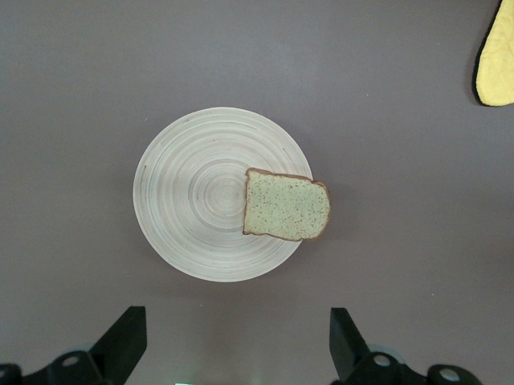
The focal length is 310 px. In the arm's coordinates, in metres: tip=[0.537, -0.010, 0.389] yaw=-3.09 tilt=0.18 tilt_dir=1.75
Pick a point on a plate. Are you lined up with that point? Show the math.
Plate: at (188, 200)
Going straight down, the gripper lands at: (248, 174)
Error right in the image ~ -0.104 m
Error up in the image ~ -0.045 m
Image right, in the arm's axes = (cos(yaw), sin(yaw)) = (cos(-3.09), sin(-3.09)) = (-0.999, -0.052)
Image up, in the arm's axes = (-sin(yaw), cos(yaw)) = (0.052, -0.999)
Move = error right * image right + error up * image up = -0.104 * (-0.999, -0.052) + (-0.045) * (0.052, -0.999) = (0.102, 0.050) m
Goal = tip + move = (0.537, -0.010) + (0.102, 0.050) = (0.639, 0.040) m
Length of the move = sqrt(0.102**2 + 0.050**2) = 0.114 m
Lined up (within 0.02 m)? 0.114 >= 0.02, so no
